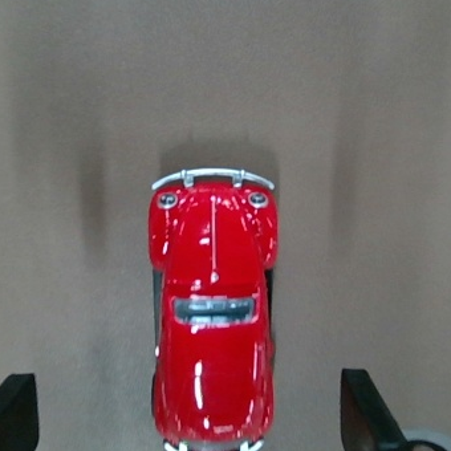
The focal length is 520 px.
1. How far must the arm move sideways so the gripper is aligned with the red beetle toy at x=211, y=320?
The sideways correction needed to align the end effector with the red beetle toy at x=211, y=320 is 0.006 m right.
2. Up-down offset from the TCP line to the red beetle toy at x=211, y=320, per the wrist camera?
The up/down offset of the red beetle toy at x=211, y=320 from the tool axis, in the gripper frame, is 0.019 m up.
